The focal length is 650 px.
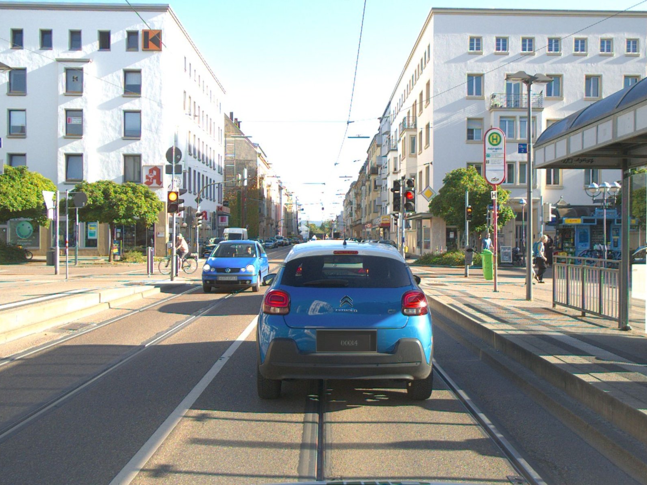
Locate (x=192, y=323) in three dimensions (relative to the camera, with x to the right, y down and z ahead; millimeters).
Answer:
(-2398, 1412, 12083)

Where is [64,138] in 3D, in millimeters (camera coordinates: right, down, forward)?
(-19185, -7338, 48902)

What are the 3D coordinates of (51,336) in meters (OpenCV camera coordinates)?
(-4.34, 1.42, 10.56)

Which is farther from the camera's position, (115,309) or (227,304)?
(227,304)

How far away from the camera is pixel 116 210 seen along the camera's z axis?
3856 centimetres

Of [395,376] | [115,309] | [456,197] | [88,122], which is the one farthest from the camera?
[88,122]

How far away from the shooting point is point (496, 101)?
48.9m

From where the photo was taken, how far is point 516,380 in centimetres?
692

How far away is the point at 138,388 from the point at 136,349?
252 centimetres

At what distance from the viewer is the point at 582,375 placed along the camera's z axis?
571cm

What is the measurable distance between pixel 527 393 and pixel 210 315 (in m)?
8.15

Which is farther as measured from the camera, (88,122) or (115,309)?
(88,122)

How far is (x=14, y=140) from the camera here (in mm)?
49101

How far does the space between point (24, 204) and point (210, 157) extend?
30222 mm

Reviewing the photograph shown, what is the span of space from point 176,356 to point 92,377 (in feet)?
4.42

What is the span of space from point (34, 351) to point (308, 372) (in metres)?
5.09

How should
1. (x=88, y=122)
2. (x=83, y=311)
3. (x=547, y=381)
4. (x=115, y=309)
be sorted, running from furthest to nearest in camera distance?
(x=88, y=122) > (x=115, y=309) > (x=83, y=311) > (x=547, y=381)

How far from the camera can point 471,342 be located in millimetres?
9222

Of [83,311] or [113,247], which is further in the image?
[113,247]

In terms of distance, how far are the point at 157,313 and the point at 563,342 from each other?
8.77m

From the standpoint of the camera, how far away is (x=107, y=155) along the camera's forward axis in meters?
49.1

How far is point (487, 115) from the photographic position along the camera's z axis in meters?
49.0

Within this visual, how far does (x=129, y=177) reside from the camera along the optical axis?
163ft
